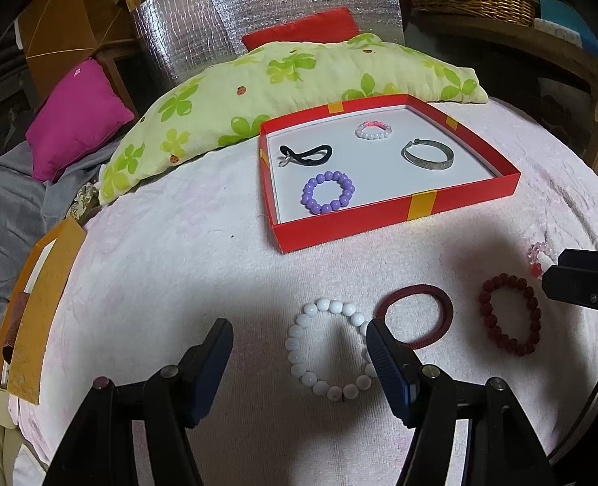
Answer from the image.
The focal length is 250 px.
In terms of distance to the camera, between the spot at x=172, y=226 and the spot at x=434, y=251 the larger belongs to the spot at x=172, y=226.
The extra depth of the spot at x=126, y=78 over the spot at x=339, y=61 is 233 millimeters.
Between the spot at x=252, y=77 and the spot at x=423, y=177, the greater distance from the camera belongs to the spot at x=252, y=77.
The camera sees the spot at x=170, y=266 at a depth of 236 millimeters.
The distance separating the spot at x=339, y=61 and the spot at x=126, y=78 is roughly 797 millimeters.
